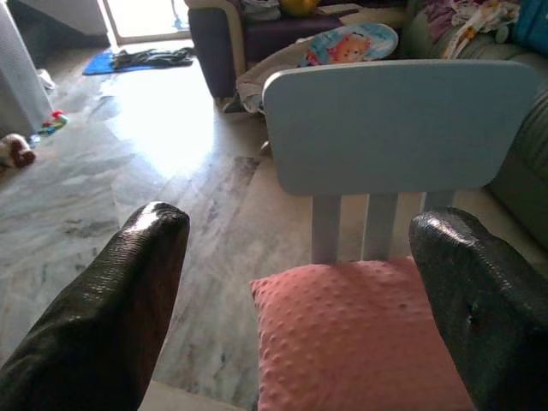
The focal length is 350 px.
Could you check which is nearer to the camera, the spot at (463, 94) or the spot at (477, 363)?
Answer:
The spot at (477, 363).
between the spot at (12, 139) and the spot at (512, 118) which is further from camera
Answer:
The spot at (12, 139).
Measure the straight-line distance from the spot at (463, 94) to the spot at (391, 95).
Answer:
94 mm.
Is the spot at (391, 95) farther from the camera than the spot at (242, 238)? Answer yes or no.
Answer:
No.
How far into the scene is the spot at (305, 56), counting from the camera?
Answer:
1484 mm.
